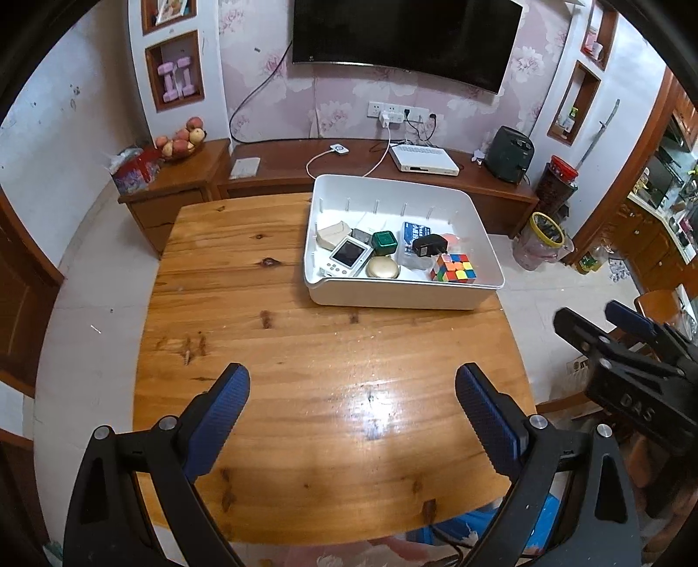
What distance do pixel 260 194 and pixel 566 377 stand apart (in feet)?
5.812

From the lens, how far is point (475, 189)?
3.777 feet

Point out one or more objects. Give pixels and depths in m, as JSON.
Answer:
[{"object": "wooden table", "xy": [271, 349], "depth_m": 0.363}]

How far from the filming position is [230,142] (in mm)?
1104

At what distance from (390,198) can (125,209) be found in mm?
1974

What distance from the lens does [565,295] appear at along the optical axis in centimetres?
130.1

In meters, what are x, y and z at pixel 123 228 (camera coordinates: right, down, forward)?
(-1.521, -0.428, 1.283)

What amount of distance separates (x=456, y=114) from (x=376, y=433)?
4.993 ft

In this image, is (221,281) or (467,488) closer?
(467,488)

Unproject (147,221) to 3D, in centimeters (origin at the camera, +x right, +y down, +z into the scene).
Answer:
(-92.0, -32.2, 93.6)

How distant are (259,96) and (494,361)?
1.387 meters

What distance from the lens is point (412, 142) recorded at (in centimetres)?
128.5

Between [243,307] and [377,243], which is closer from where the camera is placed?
[243,307]

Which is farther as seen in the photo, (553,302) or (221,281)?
(553,302)

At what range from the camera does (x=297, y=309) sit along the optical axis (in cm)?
40.1

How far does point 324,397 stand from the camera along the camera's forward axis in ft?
1.096

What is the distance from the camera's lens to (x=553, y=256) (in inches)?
47.29

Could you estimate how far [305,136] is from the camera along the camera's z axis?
1228mm
